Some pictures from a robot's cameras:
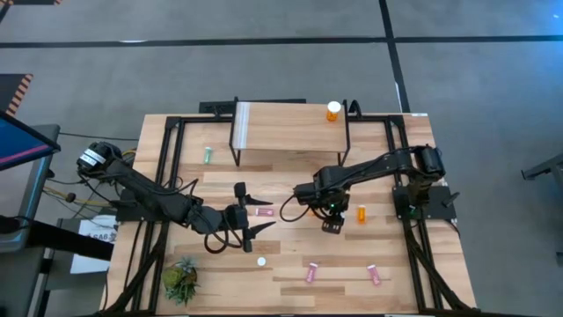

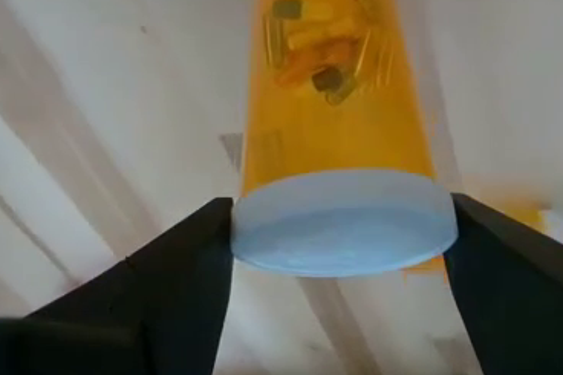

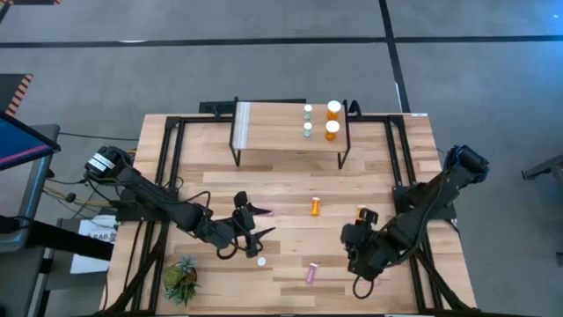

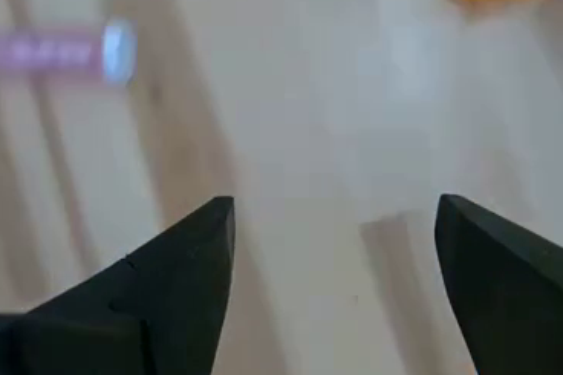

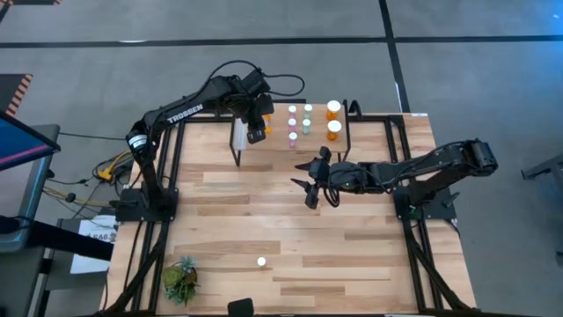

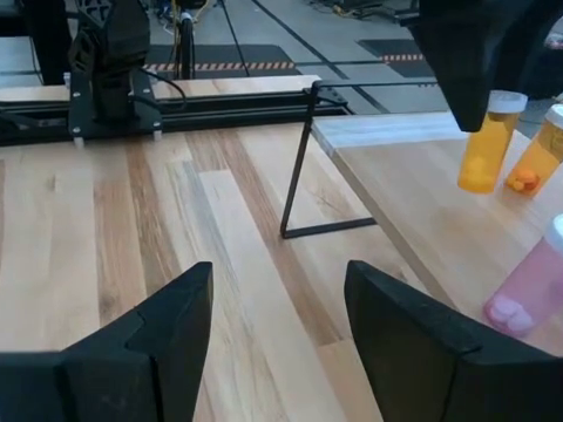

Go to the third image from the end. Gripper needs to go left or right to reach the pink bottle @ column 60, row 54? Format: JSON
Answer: {"estimate": "left"}
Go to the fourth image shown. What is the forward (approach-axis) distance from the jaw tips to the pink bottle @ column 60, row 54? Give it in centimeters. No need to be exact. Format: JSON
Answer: {"estimate_cm": 13}
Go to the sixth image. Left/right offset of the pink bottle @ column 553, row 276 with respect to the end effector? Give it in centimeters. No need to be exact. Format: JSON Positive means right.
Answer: {"right_cm": 12}
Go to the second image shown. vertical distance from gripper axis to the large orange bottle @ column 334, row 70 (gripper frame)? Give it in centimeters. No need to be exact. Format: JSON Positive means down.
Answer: {"down_cm": -3}
